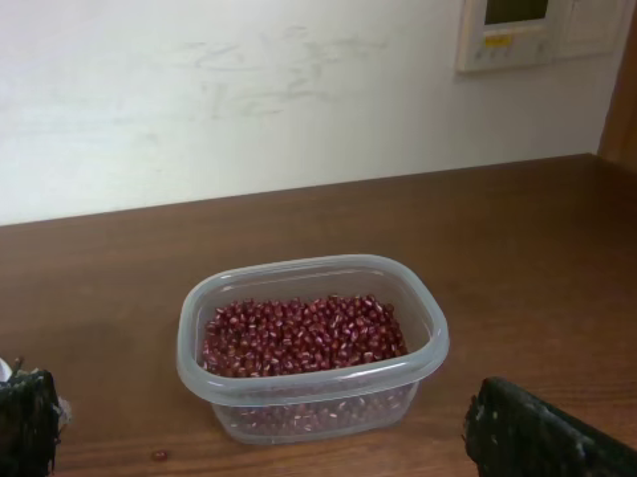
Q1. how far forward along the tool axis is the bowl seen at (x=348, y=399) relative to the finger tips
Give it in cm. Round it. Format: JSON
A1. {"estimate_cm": 11}

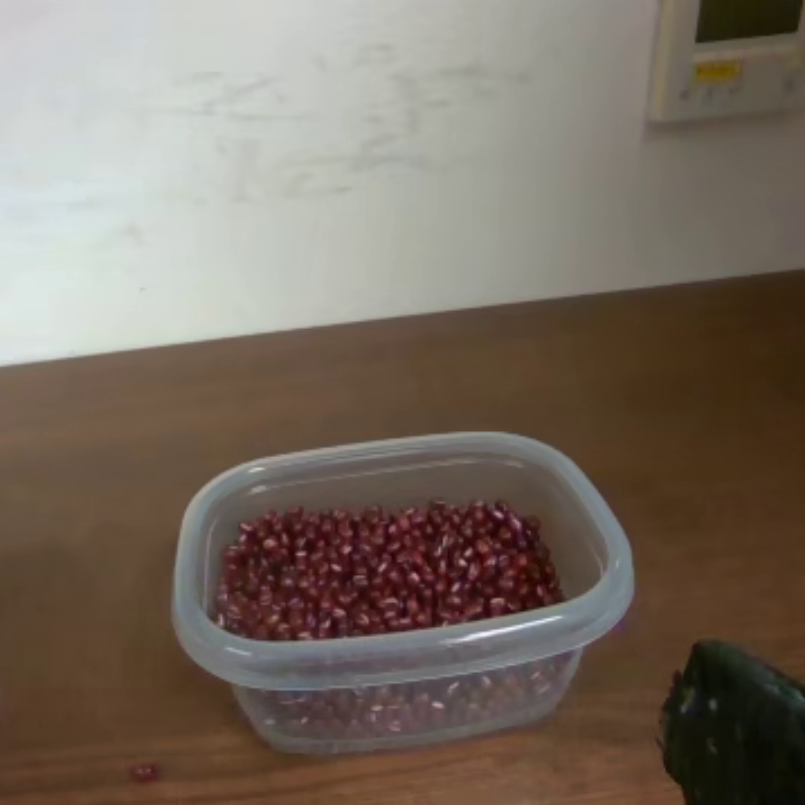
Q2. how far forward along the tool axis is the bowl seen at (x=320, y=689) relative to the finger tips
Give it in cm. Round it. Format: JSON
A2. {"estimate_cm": 10}

